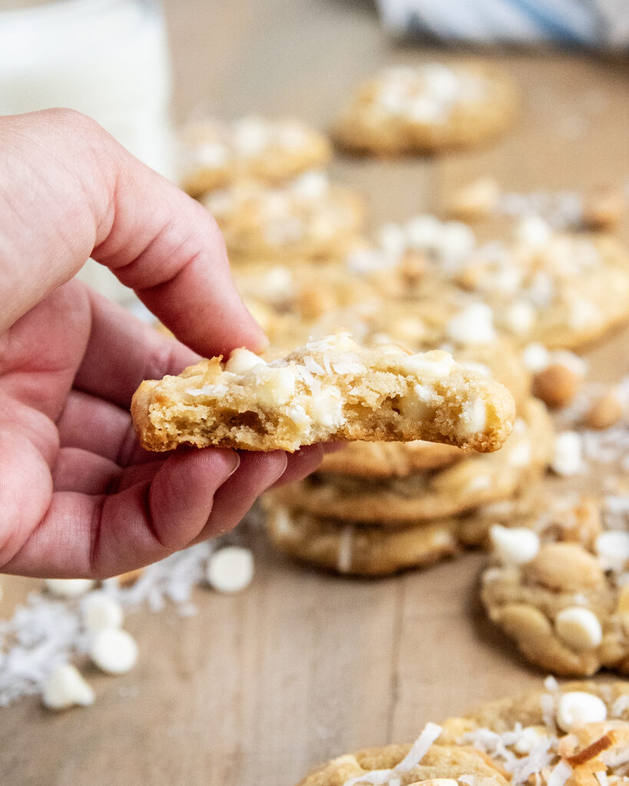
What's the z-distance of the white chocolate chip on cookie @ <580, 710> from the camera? 25.6 centimetres
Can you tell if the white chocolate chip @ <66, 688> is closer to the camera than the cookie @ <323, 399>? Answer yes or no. No
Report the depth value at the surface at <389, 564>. 30.0 centimetres
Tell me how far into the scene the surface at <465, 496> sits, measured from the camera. 30.0 centimetres
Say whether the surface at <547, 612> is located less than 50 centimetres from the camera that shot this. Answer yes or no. Yes
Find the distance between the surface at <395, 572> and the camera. 30.5 centimetres
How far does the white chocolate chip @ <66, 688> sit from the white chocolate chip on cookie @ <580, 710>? 10.7 centimetres
